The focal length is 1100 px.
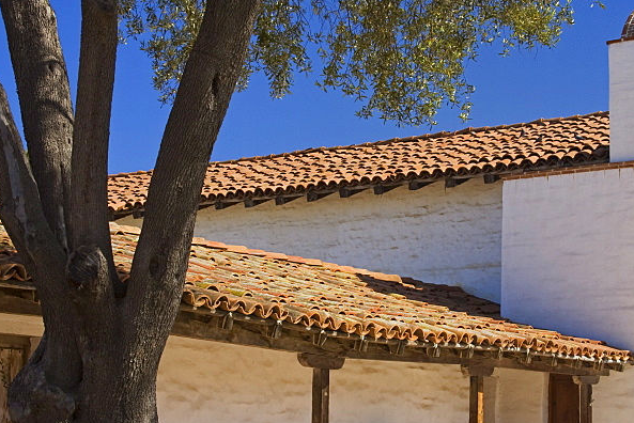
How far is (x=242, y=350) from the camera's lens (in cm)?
1232

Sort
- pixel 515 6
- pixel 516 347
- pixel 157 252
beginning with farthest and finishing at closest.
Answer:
1. pixel 516 347
2. pixel 515 6
3. pixel 157 252

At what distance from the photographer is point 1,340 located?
1018 centimetres

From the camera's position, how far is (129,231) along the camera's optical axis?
41.9ft

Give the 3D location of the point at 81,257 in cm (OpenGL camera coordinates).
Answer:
(-132, -26, -629)

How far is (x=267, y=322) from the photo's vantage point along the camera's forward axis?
996 centimetres

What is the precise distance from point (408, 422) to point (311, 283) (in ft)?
8.93

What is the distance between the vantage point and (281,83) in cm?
1029

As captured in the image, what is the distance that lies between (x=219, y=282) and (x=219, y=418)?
7.64 ft

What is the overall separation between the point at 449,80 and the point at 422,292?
17.6 ft

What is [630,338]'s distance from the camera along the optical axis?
14464mm

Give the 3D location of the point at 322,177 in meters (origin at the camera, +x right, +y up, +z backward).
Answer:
(0.09, 0.53, -17.50)

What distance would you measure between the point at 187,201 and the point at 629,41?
10385mm

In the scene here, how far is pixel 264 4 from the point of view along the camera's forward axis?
1015 centimetres

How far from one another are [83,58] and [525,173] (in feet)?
33.3

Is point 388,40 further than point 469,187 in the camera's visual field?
No

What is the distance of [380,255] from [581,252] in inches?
138

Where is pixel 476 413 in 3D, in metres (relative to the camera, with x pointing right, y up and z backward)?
(1.82, -2.31, -12.47)

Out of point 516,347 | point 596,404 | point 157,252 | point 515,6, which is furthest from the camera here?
point 596,404

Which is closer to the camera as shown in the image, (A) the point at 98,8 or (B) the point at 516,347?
(A) the point at 98,8

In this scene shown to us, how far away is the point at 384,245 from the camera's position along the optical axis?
56.6 feet

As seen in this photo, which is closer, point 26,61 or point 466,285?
point 26,61

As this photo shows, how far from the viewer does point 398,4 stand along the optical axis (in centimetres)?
1028
